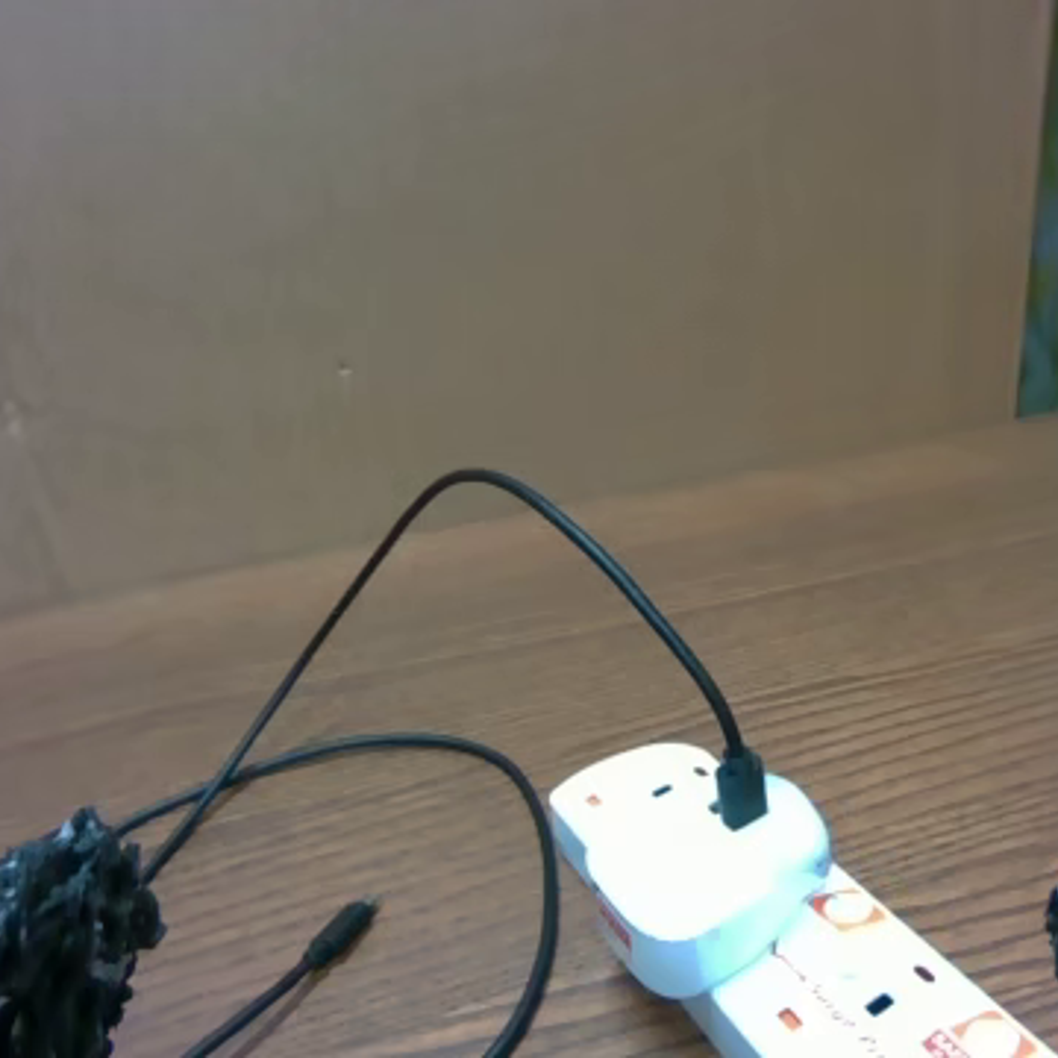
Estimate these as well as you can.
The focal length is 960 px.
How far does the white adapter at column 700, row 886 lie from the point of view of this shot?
26.4 centimeters
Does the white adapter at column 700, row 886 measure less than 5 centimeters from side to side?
no
